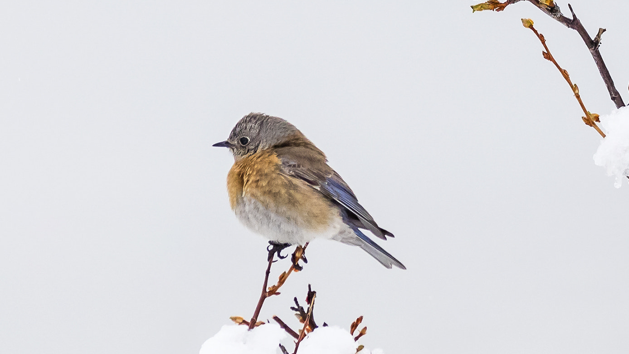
gripper opening for the brown female bluebird near 294,189	69 mm
distance from camera to the brown female bluebird near 294,189	989 mm
